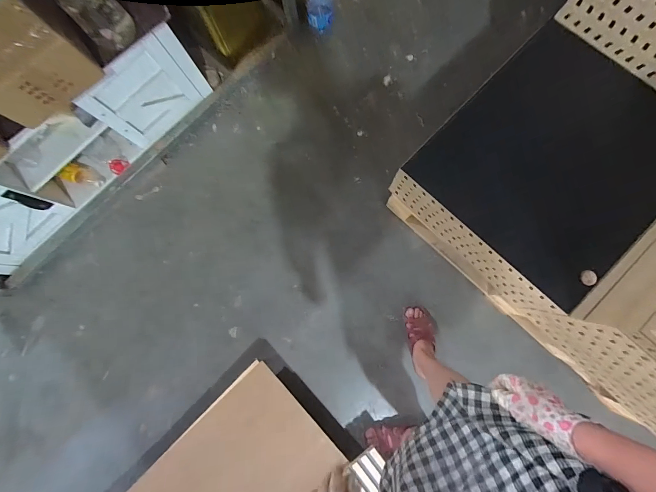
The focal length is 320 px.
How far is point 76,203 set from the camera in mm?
1070

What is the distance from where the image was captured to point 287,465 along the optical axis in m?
0.984

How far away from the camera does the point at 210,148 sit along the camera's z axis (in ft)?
3.867

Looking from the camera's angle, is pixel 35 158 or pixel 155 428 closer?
pixel 35 158

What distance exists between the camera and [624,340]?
60.8 cm

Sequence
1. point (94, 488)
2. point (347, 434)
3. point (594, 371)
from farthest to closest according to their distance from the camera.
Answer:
point (94, 488) > point (347, 434) > point (594, 371)

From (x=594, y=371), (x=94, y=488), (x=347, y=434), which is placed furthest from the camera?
(x=94, y=488)

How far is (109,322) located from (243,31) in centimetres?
114.4

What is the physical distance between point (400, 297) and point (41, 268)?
4.125 ft

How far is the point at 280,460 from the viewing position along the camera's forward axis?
98.8 centimetres

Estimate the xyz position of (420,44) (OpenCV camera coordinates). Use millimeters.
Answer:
(349, -759, 1188)

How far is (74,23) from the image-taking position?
2.275ft

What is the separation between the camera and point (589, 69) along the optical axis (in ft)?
2.527

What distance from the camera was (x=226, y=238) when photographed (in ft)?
3.895

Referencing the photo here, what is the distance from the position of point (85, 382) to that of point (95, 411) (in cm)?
12.2

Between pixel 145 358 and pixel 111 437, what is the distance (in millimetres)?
329

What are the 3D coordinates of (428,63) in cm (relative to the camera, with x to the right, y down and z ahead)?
(37.2, -67.5, 116.4)

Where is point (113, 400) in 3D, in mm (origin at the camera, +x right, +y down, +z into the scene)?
(-766, 552, 1128)

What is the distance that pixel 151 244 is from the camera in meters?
1.166

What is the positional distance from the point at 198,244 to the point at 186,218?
0.107 meters

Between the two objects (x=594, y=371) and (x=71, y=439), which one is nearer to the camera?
(x=594, y=371)

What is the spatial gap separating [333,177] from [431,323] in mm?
601

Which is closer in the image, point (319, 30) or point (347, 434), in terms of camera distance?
point (347, 434)
